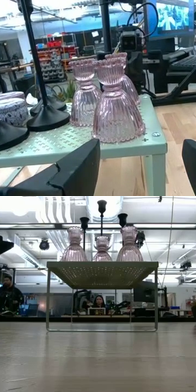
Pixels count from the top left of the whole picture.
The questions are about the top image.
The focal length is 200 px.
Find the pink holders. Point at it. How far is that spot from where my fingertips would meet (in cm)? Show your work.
Where the fingertips would meet: at (142, 147), depth ≈ 11.0 cm
Pink holders: at (117, 104), depth ≈ 24.8 cm
Ahead = object depth - fingertip depth = 24.8 - 11.0 = 13.8 cm
Right of the fingertips ≈ -1.8 cm
Down from the fingertips ≈ -2.9 cm
Total distance = √(ahead² + right² + down²) = √(13.8² + (-1.8)² + (-2.9)²) = 14.2 cm
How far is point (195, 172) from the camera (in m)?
0.091
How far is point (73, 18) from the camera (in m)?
3.364
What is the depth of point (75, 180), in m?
0.068
